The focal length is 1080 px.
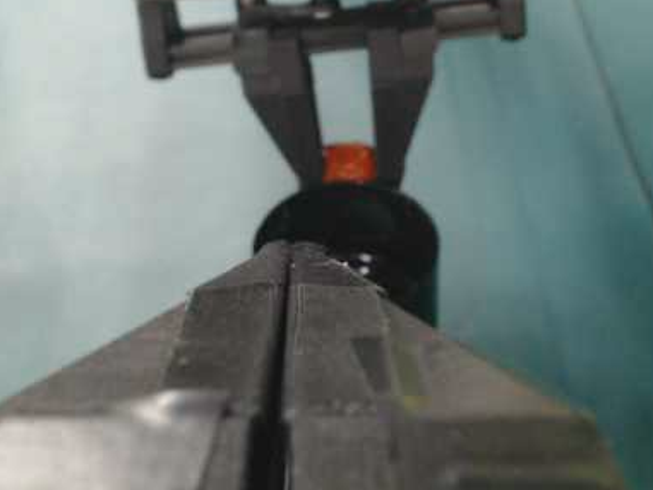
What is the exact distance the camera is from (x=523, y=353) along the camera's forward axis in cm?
45.3

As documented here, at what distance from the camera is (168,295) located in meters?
0.500

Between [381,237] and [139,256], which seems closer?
[381,237]

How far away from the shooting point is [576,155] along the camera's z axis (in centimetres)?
54.4

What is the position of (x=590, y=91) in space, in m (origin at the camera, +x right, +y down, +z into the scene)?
(0.143, -0.083, 0.581)

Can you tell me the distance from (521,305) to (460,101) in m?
0.154

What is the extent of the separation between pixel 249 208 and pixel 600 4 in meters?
0.261

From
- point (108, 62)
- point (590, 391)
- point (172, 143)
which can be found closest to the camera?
point (590, 391)

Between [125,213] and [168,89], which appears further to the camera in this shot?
[168,89]

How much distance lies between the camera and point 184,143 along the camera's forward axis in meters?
0.583

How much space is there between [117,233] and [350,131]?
0.136 metres

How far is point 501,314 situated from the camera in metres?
0.471

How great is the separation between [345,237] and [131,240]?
0.443 ft

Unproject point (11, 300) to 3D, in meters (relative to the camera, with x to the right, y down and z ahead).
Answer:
(-0.149, 0.026, 0.507)

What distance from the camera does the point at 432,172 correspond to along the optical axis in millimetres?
546

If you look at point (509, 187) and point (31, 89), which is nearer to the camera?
point (509, 187)

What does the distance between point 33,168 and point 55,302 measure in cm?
10.7

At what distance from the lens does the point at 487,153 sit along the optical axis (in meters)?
0.552

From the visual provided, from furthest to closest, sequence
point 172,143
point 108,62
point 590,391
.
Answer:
point 108,62, point 172,143, point 590,391

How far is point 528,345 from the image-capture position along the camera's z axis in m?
0.457

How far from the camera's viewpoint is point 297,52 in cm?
41.1

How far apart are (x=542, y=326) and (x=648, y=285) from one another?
0.054 m

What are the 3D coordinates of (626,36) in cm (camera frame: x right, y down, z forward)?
(17.2, -12.0, 61.6)
